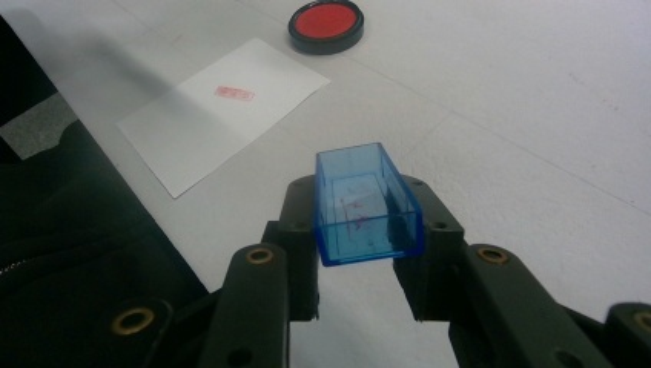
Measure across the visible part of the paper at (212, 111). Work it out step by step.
Physical size ≈ 14.7 cm
Edge pixels: (146, 161), (288, 56)
Size in the image = √((288 − 146)² + (161 − 56)²) = 177 px
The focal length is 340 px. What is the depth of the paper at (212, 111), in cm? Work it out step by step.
Depth = focal length × physical size / size in the image = 340 × 14.7 / 177 = 28.2 cm
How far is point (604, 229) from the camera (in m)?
0.18
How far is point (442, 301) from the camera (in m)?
0.08
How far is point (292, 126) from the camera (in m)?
0.25
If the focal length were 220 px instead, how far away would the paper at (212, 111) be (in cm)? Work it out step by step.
Depth = focal length × physical size / size in the image = 220 × 14.7 / 177 = 18.3 cm
